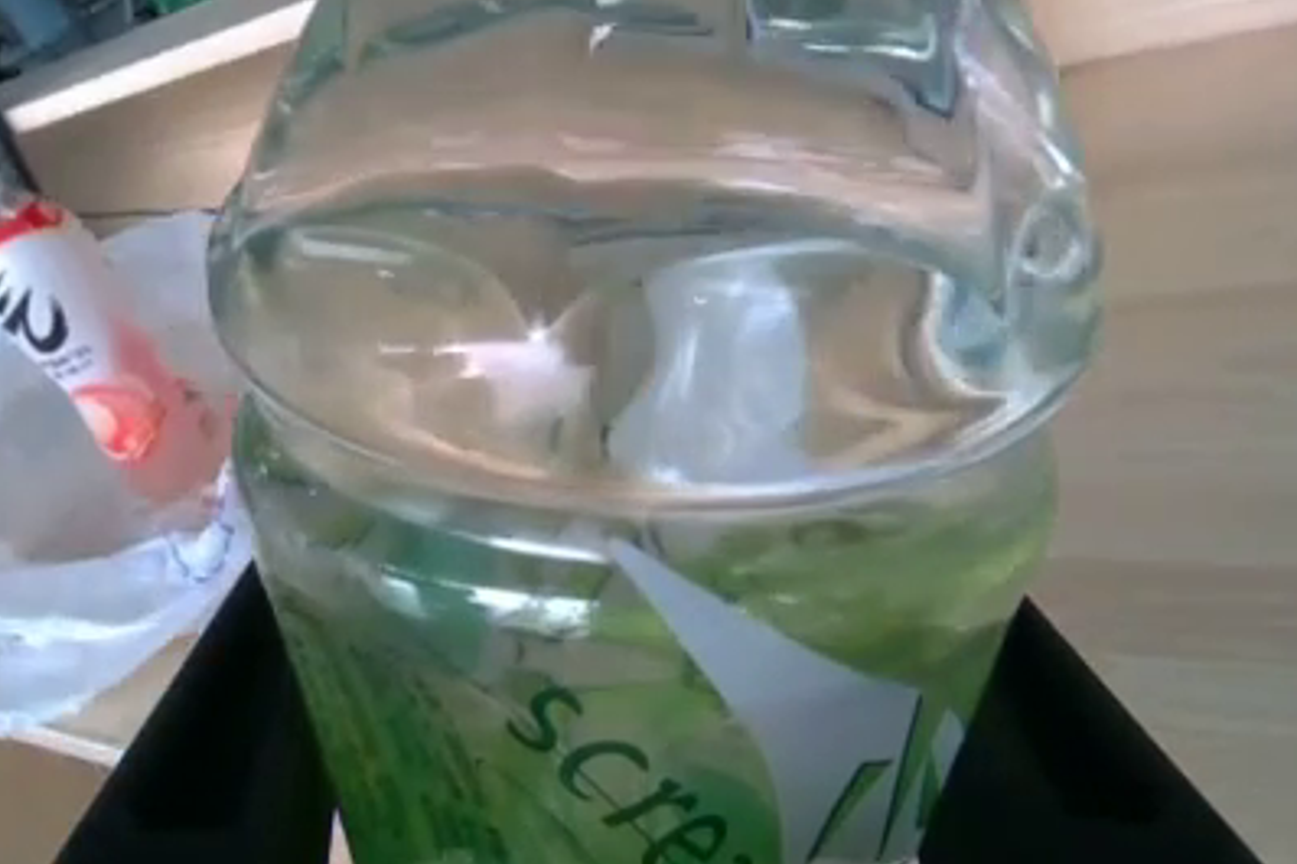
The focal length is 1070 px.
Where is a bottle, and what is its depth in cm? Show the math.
Location: (40, 282)
Opposite edges: (33, 358), (121, 286)
Apparent size = √((121 - 33)² + (358 - 286)²) = 114 px
Physical size ≈ 5.9 cm
Depth = focal length · physical size / apparent size = 1070 · 5.9 / 114 = 55.4 cm
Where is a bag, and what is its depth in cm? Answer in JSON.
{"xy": [27, 581], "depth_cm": 53.4}
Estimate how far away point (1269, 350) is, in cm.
37.2
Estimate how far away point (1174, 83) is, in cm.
50.9
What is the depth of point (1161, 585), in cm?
32.5
